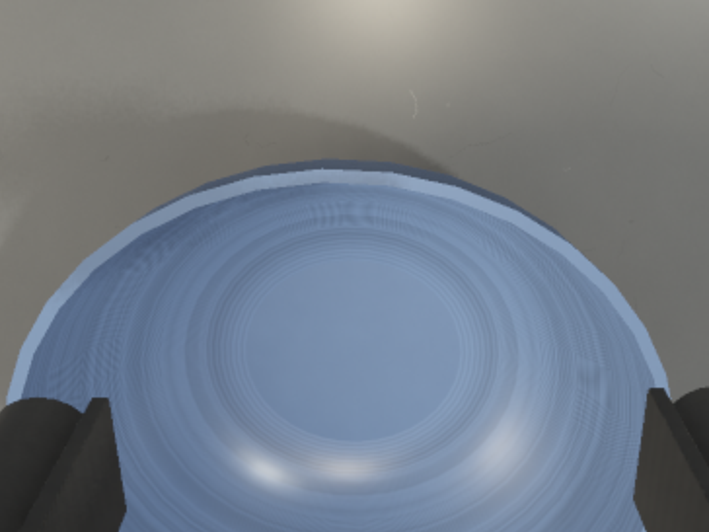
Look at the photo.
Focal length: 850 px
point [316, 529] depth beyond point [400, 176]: 102 millimetres
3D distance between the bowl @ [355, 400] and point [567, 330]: 74 millimetres
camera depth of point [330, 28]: 223 millimetres
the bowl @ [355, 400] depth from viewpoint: 272 millimetres
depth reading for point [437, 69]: 226 millimetres
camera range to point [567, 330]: 235 millimetres
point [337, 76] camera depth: 228 millimetres
